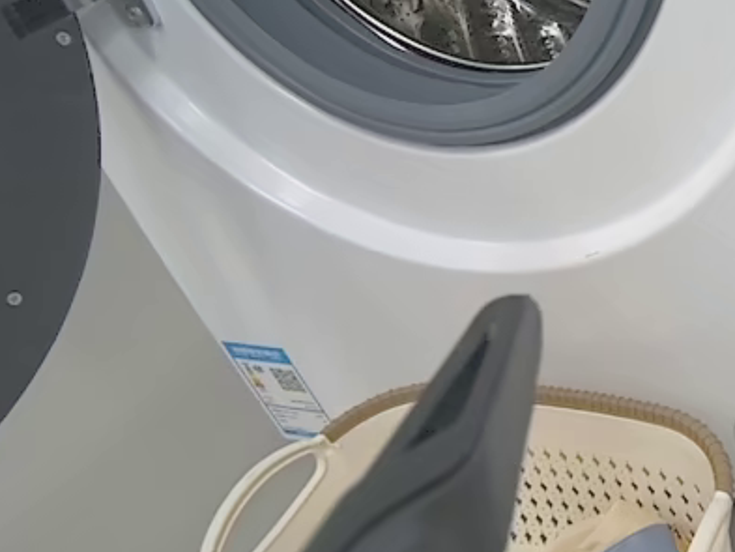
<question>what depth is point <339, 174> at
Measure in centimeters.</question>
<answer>58.5 centimeters</answer>
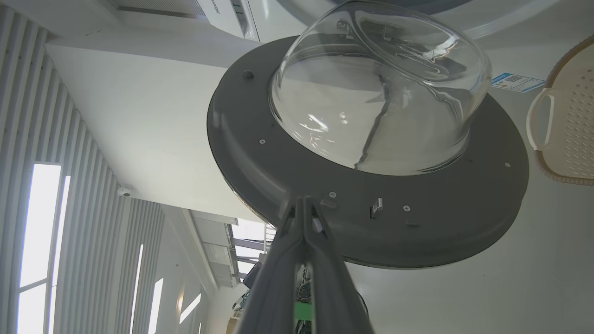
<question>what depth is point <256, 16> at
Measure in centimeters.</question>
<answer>47.4 centimeters</answer>
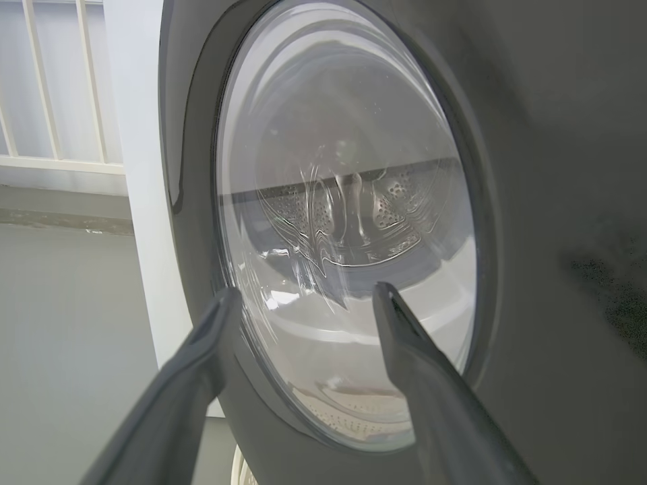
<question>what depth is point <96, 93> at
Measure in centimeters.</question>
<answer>107.7 centimeters</answer>
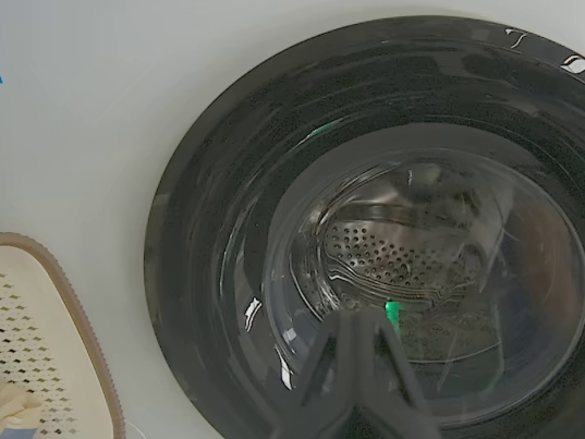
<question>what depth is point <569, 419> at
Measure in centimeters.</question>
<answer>44.7 centimeters</answer>
